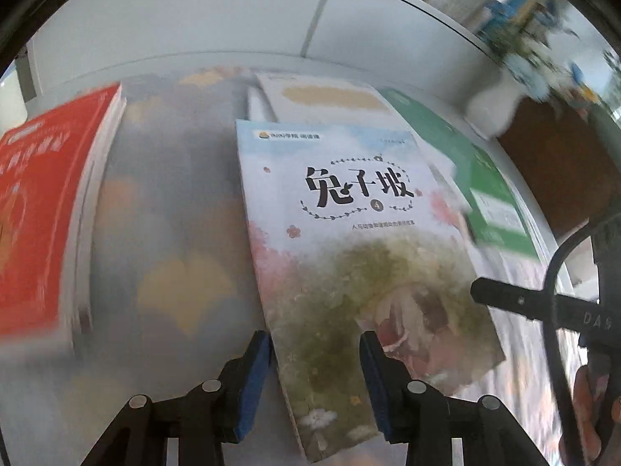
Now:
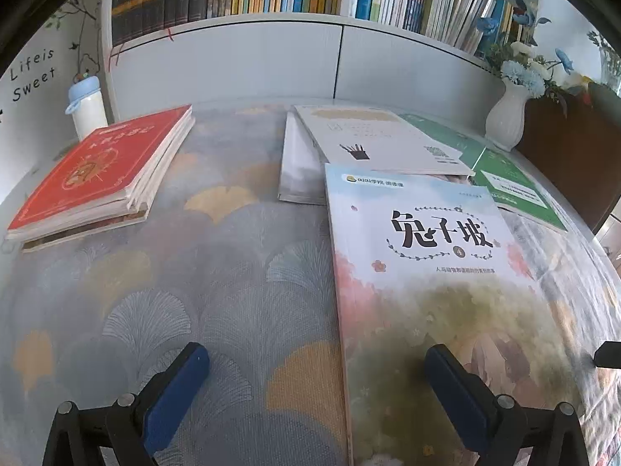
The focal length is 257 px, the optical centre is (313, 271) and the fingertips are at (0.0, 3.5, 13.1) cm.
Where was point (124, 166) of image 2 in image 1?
[38, 240]
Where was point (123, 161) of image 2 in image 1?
[34, 223]
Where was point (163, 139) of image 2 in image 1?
[86, 158]
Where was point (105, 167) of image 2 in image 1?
[14, 238]
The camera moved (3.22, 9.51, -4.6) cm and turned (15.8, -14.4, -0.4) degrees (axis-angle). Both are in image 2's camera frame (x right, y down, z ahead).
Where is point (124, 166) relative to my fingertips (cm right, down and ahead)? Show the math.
Same point in image 1: (38, 240)
Lens distortion: too large to triangulate
Estimated depth ≈ 15.5 cm
Right of the camera ≈ -15.6 cm
Down from the camera ≈ -8.6 cm
From the fingertips = (right, down, depth) - fingertips = (-15.6, -8.6, 15.5) - (0.0, 3.5, 13.1) = (-15.6, -12.1, 2.4) cm
Would closing now pinch that exact spot? no
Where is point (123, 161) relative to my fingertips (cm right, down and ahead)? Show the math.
Same point in image 1: (34, 223)
Lens distortion: too large to triangulate
Estimated depth ≈ 16.2 cm
Right of the camera ≈ -16.6 cm
Down from the camera ≈ -9.6 cm
From the fingertips = (right, down, depth) - fingertips = (-16.6, -9.6, 16.2) - (0.0, 3.5, 13.1) = (-16.6, -13.1, 3.1) cm
Would closing now pinch that exact spot? no
